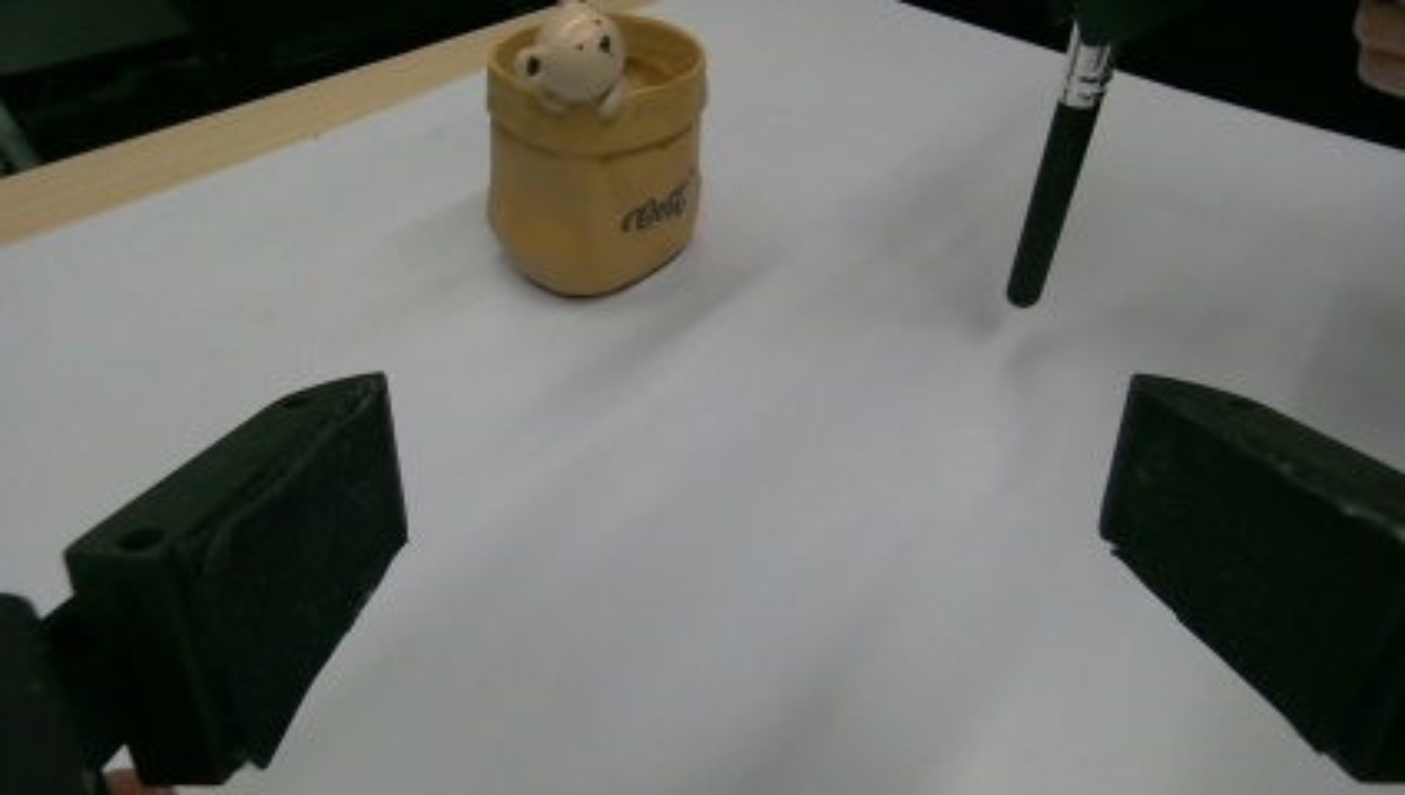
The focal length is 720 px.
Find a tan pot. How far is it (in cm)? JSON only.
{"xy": [598, 180], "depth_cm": 23.9}
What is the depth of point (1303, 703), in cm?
6.6
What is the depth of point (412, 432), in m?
0.225
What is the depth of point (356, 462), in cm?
8.3
